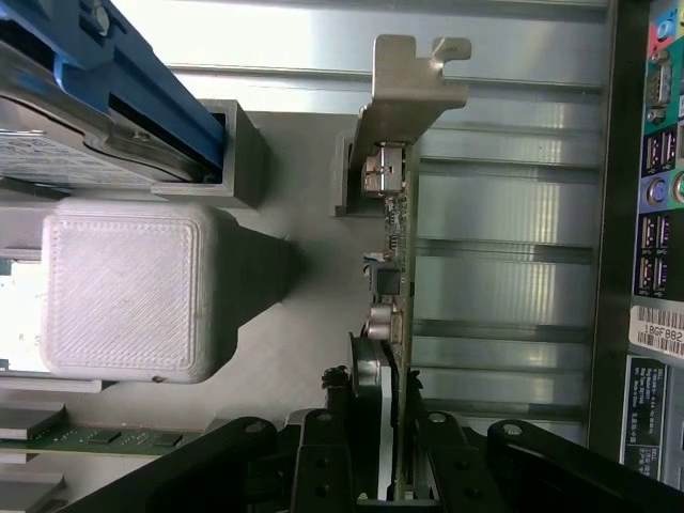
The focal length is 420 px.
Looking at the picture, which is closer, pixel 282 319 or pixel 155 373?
pixel 155 373

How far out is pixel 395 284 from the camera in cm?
13.2

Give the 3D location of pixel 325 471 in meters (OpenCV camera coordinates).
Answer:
(-0.003, 0.040, 0.080)

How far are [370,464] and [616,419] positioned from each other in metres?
0.138

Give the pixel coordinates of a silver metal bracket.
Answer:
(416,80)

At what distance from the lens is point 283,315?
20.5 centimetres

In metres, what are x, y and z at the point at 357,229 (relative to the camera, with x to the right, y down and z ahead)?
(0.008, -0.016, 0.204)

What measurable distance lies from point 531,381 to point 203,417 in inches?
6.42

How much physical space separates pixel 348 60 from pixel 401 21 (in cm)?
3.2

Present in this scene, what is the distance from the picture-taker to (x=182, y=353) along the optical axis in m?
0.063

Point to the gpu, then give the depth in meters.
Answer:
[390,176], 0.122 meters

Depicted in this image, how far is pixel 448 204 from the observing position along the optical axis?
20.8cm

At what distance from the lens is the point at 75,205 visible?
6.4 centimetres

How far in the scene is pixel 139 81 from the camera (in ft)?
0.322

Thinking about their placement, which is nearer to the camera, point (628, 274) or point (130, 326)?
point (130, 326)

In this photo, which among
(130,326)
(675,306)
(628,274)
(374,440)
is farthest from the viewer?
(628,274)

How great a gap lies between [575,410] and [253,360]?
0.161 meters

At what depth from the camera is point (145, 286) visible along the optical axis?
2.47 inches

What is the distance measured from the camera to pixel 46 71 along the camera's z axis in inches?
2.92
